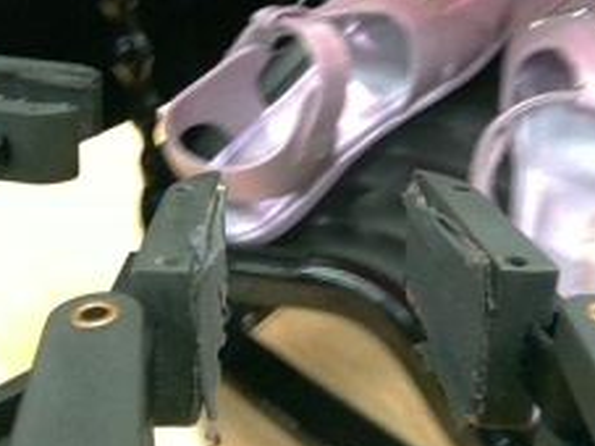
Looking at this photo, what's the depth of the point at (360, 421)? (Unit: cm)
28.0 cm.
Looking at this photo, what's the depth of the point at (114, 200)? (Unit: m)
0.454 m.
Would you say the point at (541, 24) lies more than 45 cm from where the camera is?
No.
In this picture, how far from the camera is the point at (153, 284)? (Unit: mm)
71 mm.
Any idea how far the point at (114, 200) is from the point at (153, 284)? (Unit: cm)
40.5 cm.
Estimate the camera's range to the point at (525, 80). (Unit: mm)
209 mm.
